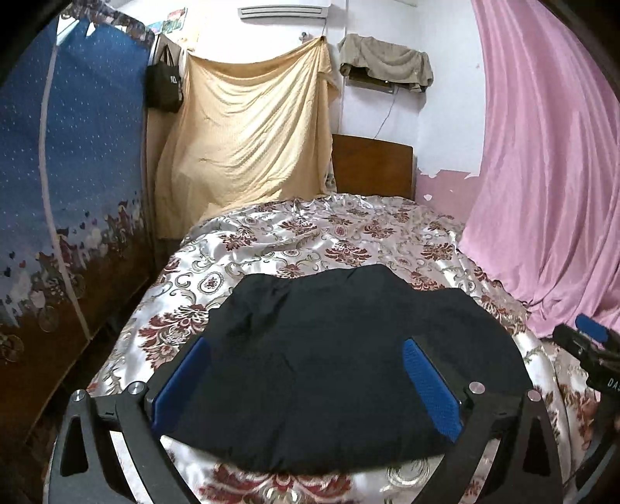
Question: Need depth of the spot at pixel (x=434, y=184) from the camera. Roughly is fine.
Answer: 62 inches.

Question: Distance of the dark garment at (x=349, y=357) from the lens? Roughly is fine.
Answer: 10 inches.

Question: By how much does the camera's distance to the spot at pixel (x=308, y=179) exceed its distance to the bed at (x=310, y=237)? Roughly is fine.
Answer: 29 inches.

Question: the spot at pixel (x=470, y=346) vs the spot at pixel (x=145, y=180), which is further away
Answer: The spot at pixel (x=145, y=180).

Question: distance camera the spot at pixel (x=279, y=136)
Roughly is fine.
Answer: 53 inches.

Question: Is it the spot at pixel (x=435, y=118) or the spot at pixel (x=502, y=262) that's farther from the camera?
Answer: The spot at pixel (x=435, y=118).

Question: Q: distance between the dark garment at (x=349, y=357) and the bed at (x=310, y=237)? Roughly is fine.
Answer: 25 inches.

